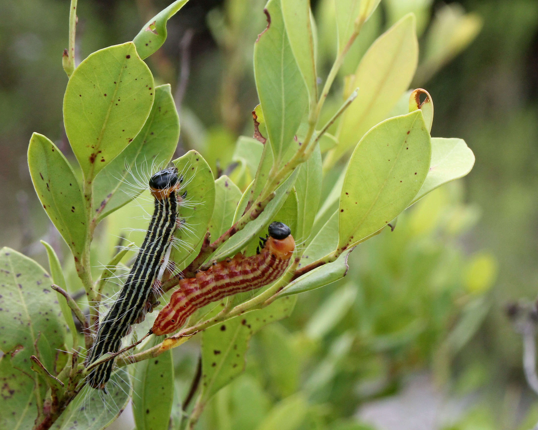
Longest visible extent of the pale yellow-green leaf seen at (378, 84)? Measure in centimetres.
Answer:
Somewhere around 3.5 centimetres.
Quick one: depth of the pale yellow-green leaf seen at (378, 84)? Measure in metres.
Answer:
About 0.129 metres from the camera.
